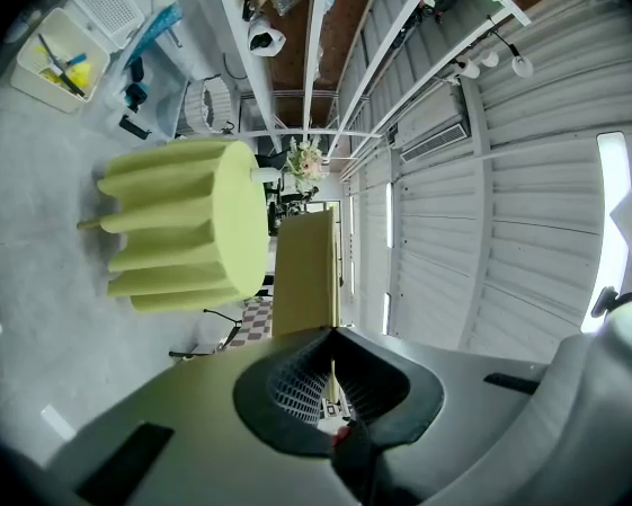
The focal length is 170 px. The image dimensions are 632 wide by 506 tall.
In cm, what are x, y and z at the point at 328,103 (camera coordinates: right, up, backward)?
(14.8, 229.4, -208.5)

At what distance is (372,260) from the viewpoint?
16.666 ft

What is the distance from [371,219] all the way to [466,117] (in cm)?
376.5

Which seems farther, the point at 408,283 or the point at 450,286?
the point at 408,283

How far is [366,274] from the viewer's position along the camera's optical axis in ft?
18.148

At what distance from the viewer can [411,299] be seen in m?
3.195

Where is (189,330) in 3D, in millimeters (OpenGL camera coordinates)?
(-1025, -627, -1159)

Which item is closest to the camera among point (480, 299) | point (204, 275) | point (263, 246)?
point (204, 275)

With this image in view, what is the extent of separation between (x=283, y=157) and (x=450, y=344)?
12.249 feet

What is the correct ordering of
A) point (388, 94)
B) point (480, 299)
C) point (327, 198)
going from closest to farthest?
point (388, 94) < point (480, 299) < point (327, 198)

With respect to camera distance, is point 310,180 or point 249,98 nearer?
point 310,180

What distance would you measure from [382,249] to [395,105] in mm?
3537

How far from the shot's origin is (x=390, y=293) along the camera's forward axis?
3.698 metres

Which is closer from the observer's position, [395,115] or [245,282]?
[245,282]

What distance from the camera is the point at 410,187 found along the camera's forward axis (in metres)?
2.915

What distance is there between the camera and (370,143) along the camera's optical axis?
3465mm

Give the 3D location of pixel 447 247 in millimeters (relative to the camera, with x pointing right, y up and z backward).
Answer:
(2005, 77, -2172)

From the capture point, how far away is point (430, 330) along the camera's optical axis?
2603 mm

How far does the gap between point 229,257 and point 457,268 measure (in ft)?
9.069

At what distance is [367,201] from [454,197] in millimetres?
3271

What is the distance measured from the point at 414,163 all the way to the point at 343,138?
1.478 meters

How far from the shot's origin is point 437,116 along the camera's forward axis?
1509 mm

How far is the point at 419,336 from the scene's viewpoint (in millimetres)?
2931
